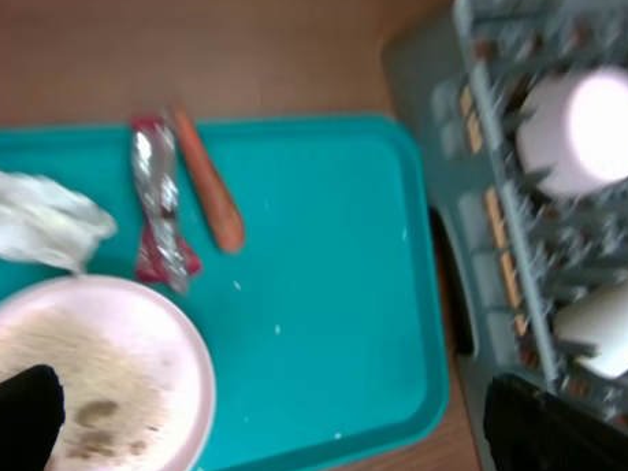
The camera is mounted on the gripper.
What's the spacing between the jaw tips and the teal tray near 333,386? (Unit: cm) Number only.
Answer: 32.8
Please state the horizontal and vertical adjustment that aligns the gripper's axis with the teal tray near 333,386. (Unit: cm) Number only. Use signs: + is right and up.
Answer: 5.3, -22.9
